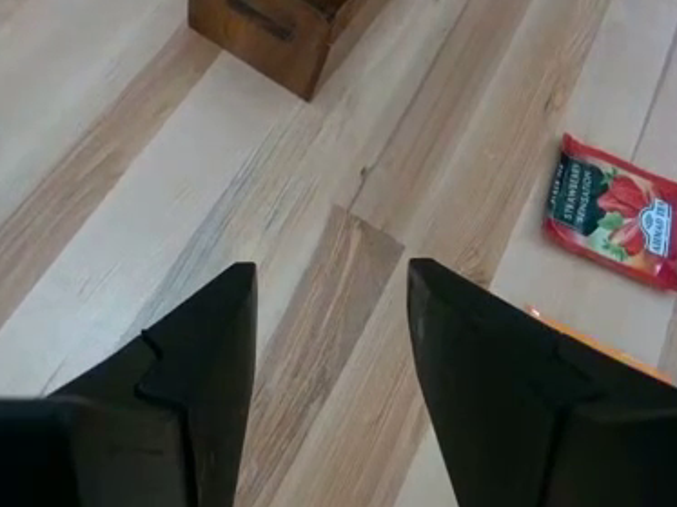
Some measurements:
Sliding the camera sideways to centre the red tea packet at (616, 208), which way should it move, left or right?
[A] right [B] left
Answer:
A
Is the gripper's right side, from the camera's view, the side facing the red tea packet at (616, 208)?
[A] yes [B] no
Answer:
A
